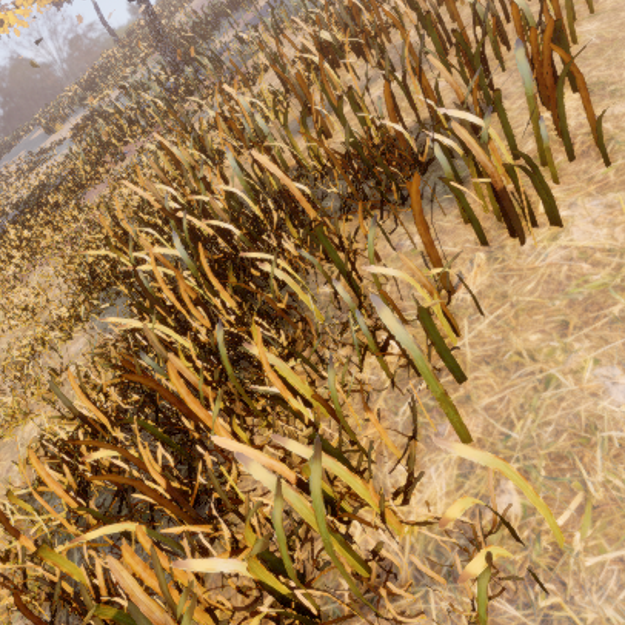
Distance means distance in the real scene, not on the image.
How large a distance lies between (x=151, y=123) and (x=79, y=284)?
884cm

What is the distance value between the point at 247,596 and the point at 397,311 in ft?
6.86

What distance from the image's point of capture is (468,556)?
8.27 feet

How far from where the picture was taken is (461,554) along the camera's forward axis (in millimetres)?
2649

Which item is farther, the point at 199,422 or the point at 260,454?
the point at 199,422

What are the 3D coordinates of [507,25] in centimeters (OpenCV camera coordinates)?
(267, -401, 692)

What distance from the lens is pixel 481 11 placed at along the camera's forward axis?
6.03 m

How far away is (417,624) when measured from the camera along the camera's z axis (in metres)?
2.53

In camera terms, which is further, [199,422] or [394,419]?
[199,422]

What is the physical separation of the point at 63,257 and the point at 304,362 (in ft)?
25.4

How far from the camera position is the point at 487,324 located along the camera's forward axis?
11.6ft

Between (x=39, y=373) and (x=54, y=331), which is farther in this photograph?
(x=54, y=331)

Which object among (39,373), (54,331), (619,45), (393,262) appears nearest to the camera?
(393,262)

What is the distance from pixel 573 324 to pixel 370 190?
267 centimetres

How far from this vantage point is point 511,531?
2.49 meters

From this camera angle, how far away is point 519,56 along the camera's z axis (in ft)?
13.0

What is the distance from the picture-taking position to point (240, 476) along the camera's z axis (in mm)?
3725

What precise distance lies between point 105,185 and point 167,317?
9420 millimetres

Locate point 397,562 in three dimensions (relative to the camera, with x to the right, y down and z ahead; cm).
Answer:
(39, 119, 256)

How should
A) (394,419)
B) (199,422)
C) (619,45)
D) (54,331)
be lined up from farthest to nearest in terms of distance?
(54,331) → (619,45) → (199,422) → (394,419)

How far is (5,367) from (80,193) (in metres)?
7.95

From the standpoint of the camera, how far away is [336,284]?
3.64 metres

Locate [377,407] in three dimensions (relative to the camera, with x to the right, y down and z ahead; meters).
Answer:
(0.42, 0.63, 3.50)
